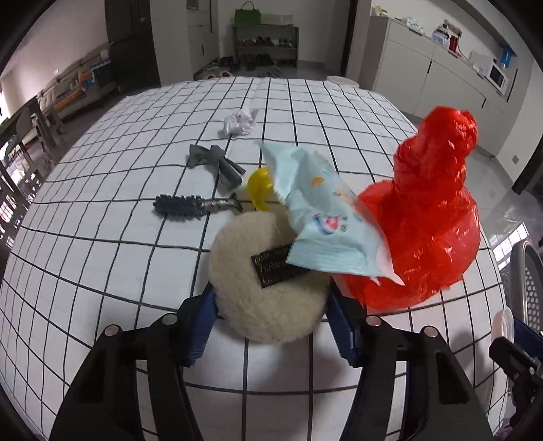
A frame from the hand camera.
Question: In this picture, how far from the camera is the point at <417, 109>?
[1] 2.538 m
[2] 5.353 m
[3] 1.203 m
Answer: 3

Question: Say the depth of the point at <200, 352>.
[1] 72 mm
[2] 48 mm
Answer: 1

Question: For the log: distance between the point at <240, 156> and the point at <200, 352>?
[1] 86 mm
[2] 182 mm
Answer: 2

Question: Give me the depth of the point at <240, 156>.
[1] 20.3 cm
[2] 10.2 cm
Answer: 1

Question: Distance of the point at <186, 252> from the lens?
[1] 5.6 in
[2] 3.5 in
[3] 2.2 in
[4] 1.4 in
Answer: 1

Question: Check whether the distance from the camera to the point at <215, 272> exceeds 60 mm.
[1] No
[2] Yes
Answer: 2

